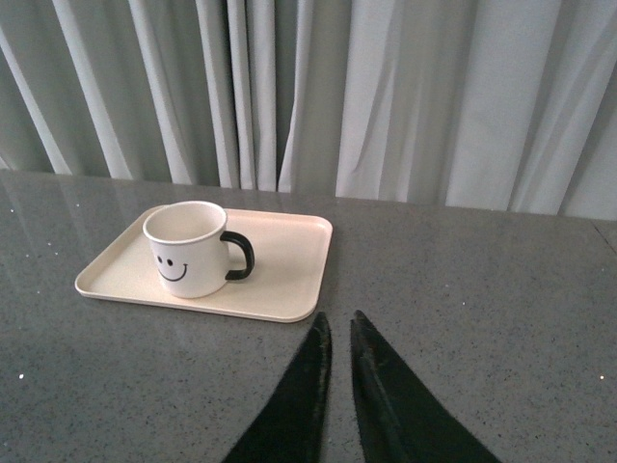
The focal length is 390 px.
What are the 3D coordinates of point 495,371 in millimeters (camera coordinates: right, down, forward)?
(181, 132, 371)

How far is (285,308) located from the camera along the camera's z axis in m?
0.447

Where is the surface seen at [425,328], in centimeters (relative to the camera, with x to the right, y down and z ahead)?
(12.8, 10.1, 42.0)

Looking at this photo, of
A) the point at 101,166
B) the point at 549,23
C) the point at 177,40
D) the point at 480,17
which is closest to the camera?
the point at 549,23

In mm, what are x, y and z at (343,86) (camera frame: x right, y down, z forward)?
(56, -238, 610)

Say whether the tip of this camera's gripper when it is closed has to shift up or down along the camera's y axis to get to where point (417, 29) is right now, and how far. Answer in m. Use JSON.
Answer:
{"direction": "up", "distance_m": 0.300}

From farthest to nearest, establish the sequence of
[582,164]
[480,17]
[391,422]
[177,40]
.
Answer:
[177,40] → [582,164] → [480,17] → [391,422]

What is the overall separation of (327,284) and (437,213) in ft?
0.871

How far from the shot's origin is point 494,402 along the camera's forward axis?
13.52 inches

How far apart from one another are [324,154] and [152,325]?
40.3 centimetres

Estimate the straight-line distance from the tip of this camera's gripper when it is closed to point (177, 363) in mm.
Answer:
332

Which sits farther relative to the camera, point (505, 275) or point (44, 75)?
point (44, 75)

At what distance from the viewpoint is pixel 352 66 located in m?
0.553

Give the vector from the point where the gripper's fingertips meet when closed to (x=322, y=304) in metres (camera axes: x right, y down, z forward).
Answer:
(0.008, 0.058, 0.352)

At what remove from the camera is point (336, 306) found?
1.474 feet

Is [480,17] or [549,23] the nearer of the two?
[549,23]

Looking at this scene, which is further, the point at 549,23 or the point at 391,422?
the point at 549,23

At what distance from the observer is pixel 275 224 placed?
0.608 metres

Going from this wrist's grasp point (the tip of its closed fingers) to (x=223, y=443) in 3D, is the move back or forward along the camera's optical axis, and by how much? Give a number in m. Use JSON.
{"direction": "forward", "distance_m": 0.214}

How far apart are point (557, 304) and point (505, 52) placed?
0.329 metres

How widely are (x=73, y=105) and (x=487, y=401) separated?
2.716 feet

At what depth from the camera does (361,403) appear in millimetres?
78

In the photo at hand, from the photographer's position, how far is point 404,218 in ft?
2.049

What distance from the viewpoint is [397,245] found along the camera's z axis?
0.558 m

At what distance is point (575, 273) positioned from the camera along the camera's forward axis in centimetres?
50.1

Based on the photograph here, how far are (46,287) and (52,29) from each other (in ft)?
1.519

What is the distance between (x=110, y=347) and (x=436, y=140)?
542 mm
